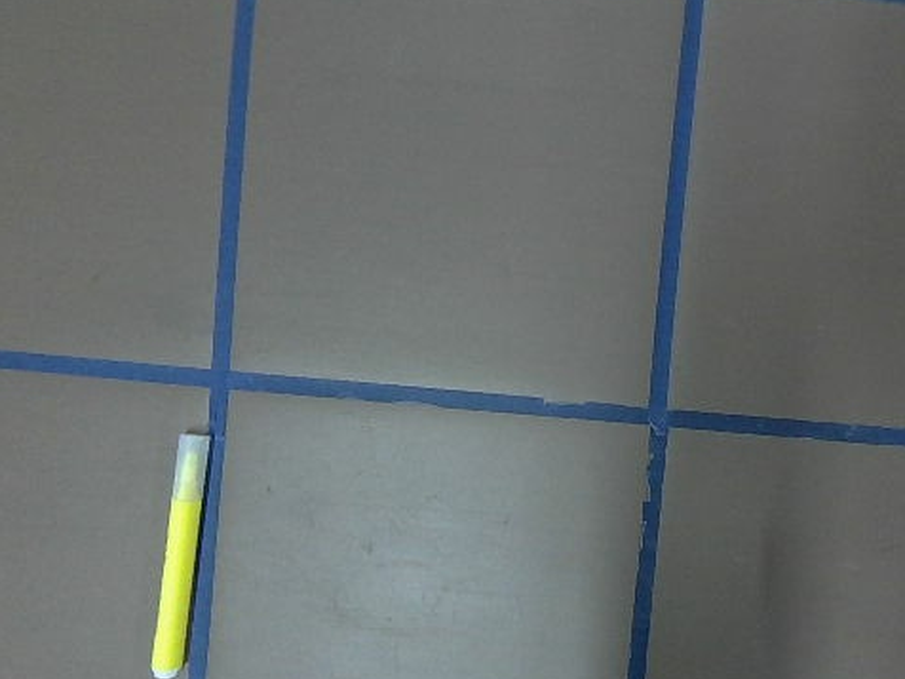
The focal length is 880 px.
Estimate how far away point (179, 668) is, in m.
0.481
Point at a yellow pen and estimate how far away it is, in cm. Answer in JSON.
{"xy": [191, 446], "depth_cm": 47.4}
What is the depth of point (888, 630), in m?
0.484
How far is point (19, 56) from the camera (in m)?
0.472
